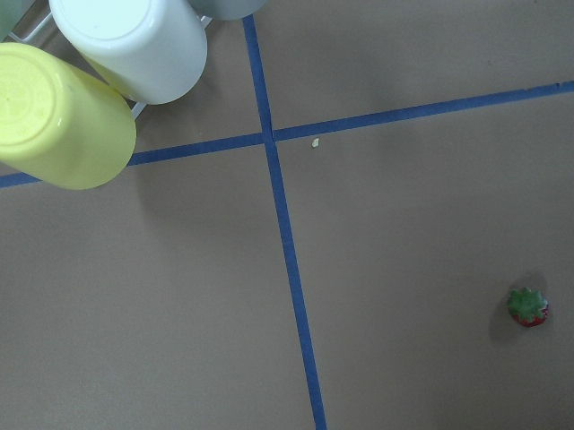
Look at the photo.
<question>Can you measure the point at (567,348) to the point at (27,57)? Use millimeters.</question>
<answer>457</answer>
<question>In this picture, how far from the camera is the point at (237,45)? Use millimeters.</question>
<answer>357</answer>
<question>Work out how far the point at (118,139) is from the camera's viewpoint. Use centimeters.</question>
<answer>25.4</answer>
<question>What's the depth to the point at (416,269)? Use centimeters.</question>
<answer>36.6</answer>
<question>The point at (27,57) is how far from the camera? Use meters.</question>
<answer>0.192</answer>
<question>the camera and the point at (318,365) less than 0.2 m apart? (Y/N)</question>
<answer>N</answer>
